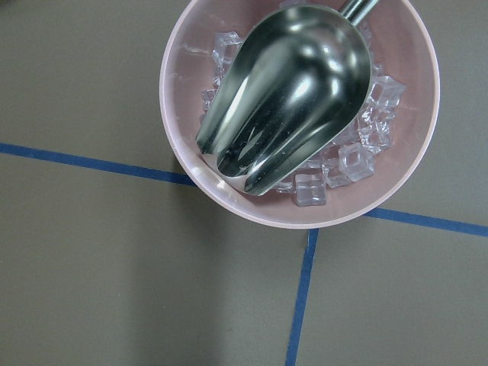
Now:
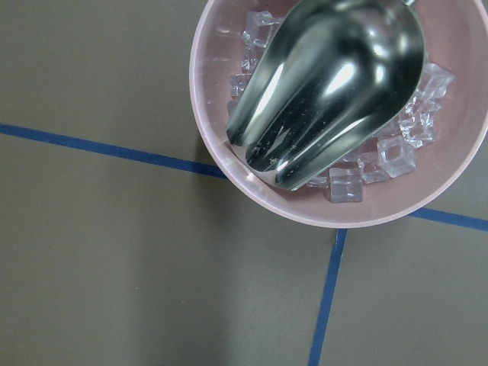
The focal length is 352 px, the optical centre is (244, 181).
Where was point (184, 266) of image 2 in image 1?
[165, 272]
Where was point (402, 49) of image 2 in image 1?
[352, 63]
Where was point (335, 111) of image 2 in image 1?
[296, 121]
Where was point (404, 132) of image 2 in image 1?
[363, 139]
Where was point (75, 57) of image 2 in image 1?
[58, 76]
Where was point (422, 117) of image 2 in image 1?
[378, 125]
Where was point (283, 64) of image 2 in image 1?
[247, 79]
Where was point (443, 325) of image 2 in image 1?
[412, 321]
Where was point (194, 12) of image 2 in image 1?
[169, 33]
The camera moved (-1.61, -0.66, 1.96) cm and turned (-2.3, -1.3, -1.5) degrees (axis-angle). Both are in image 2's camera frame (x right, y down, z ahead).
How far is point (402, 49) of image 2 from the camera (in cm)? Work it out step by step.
In image 1: (352, 63)
Lens distortion: small
Corrected for the turn = (352, 63) rotated by (2.3, 1.3, 1.5) degrees = (366, 49)
Parallax in x = 366 - 402 = -36 px
Pixels from centre = 366 - 244 = 122 px
Depth = (focal length * move right - pixels from centre * move ahead) / parallax = (352 * (-1.61) - 122 * 1.96) / (-36) = (-566.72 - 239.12) / (-36) = -805.84 / (-36) = 22.4 cm
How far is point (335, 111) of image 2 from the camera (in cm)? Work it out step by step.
In image 1: (296, 121)
Lens distortion: small
Corrected for the turn = (296, 121) rotated by (2.3, 1.3, 1.5) degrees = (306, 108)
Parallax in x = 306 - 335 = -29 px
Pixels from centre = 306 - 244 = 62 px
Depth = (focal length * move right - pixels from centre * move ahead) / parallax = (352 * (-1.61) - 62 * 1.96) / (-29) = (-566.72 - 121.52) / (-29) = -688.24 / (-29) = 23.7 cm
